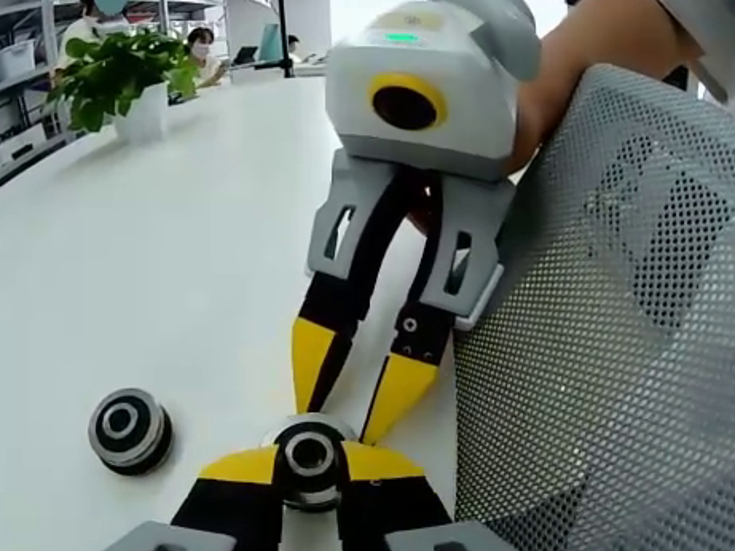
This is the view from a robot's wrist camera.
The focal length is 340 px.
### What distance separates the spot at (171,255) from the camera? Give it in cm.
24.5 cm

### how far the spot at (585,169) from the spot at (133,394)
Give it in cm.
26.7 cm

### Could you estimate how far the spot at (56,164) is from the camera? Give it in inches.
22.4 in

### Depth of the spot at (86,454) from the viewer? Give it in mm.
108 mm

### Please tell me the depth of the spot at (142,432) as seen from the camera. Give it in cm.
11.0 cm

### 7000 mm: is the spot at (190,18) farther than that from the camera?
no

